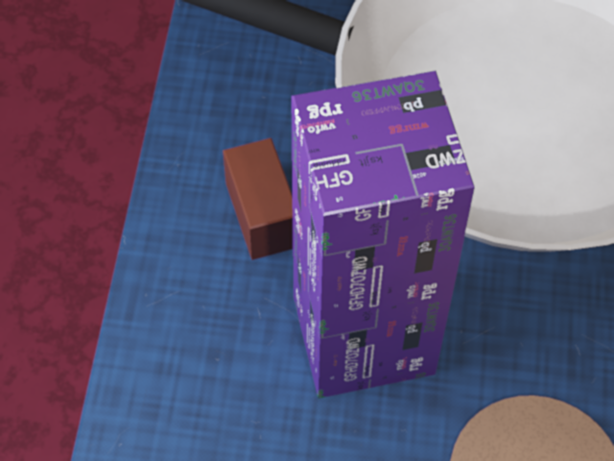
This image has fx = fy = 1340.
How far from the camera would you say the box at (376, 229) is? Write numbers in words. Fifty-nine centimetres.
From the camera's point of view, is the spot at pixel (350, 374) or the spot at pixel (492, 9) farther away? The spot at pixel (492, 9).
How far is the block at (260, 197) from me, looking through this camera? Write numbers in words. Seventy-six centimetres.
